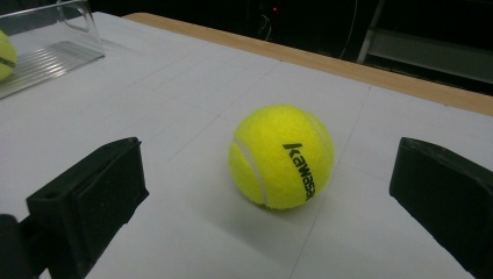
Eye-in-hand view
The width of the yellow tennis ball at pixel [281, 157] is 60 mm.
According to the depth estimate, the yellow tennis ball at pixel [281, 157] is 136 mm from the camera.
